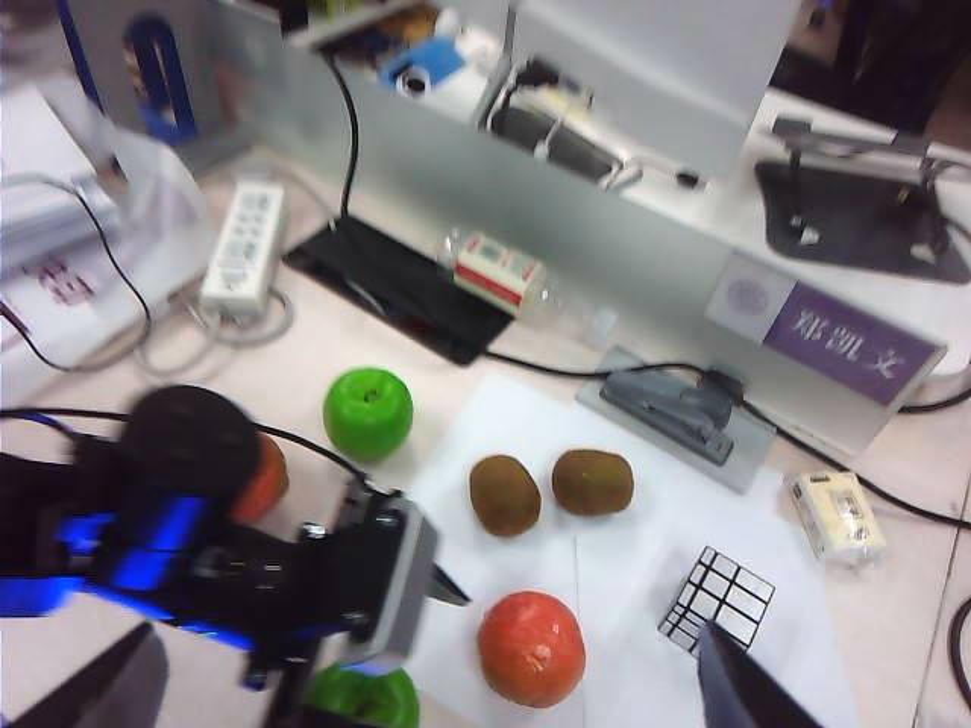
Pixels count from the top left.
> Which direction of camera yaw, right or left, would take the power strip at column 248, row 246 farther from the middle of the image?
right
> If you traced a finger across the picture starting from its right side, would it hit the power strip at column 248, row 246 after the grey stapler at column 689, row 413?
yes
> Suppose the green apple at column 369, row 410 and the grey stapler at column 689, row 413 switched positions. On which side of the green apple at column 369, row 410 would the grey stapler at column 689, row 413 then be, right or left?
left
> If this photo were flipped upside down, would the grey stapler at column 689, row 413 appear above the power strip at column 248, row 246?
yes
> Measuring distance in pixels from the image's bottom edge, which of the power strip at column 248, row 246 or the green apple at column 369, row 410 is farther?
the power strip
